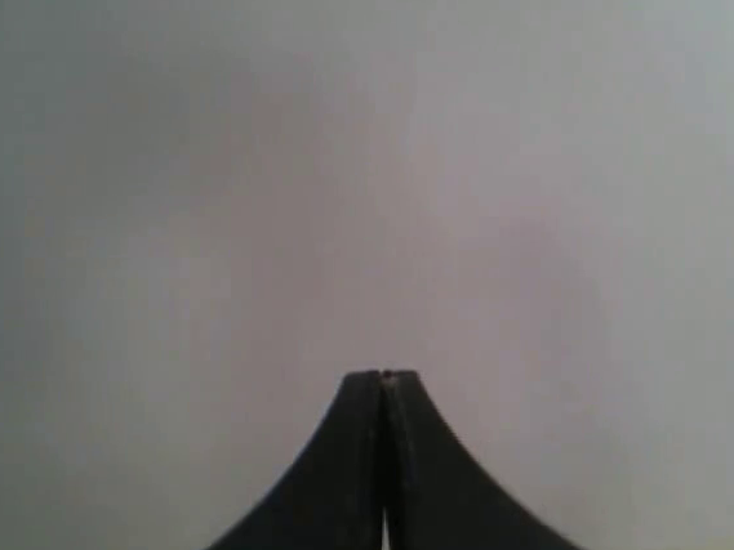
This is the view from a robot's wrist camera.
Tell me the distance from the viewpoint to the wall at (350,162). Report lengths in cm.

60.9 centimetres or so.

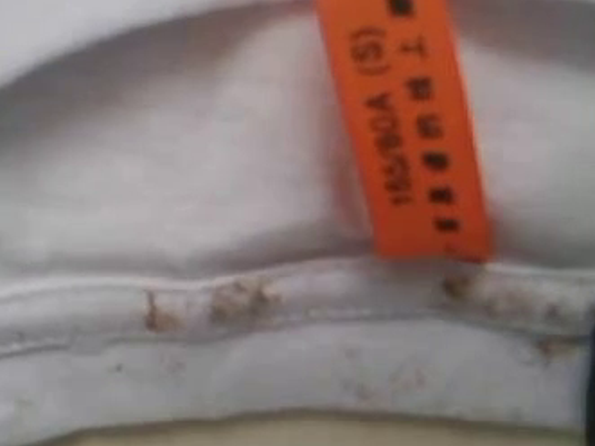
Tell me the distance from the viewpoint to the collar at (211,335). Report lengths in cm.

11.5 centimetres or so.

